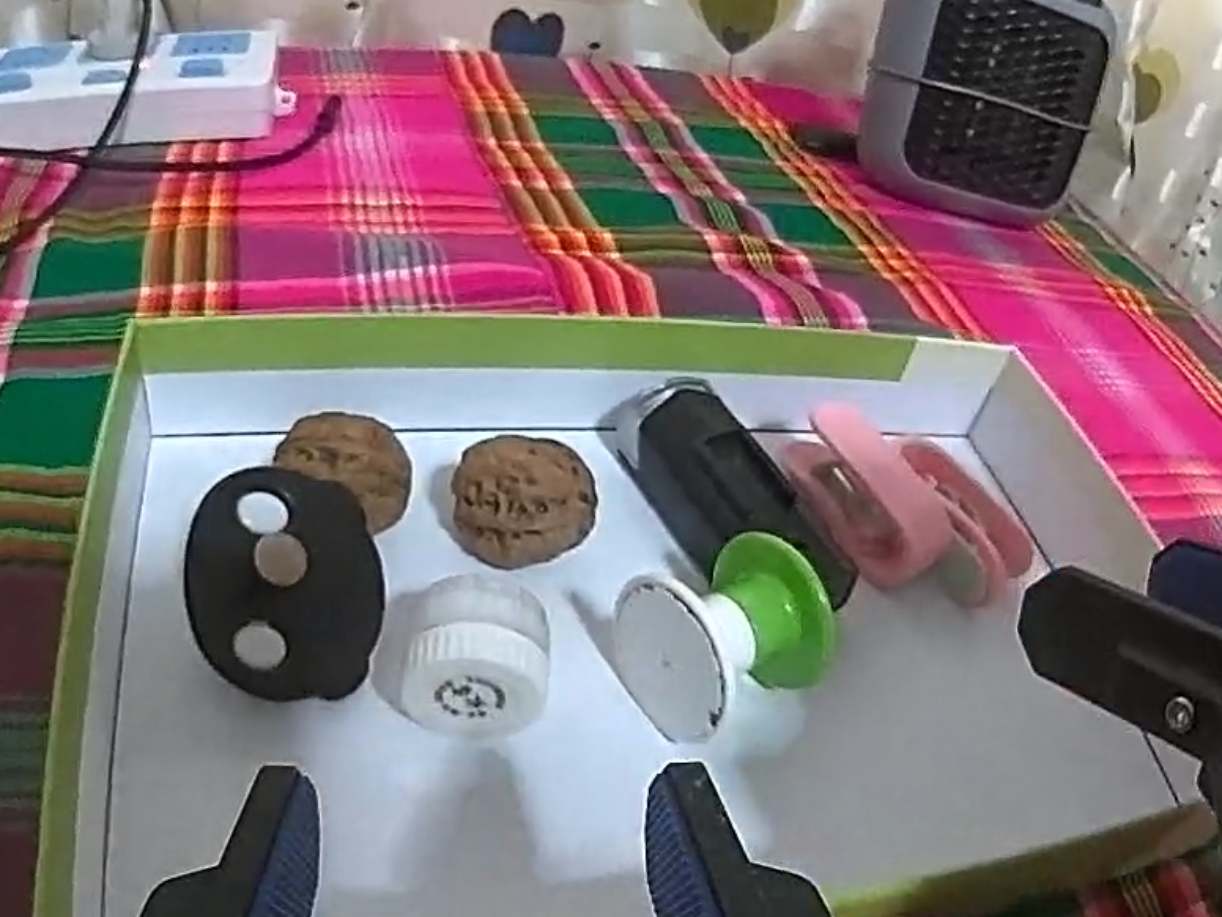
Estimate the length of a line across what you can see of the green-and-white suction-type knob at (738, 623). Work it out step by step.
True size ~ 4.3 cm
Edge pixels: (624, 683), (820, 581)
Size in the image = sqrt((820 - 624)**2 + (683 - 581)**2) = 221 px
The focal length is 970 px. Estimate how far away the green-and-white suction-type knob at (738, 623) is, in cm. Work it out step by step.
Distance = focal length * true size / size in the image = 970 * 4.3 / 221 = 18.9 cm
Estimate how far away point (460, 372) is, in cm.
22.9
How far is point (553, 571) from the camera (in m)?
0.215
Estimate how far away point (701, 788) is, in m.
0.110
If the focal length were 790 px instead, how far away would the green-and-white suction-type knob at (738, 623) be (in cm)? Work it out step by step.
Distance = focal length * true size / size in the image = 790 * 4.3 / 221 = 15.4 cm
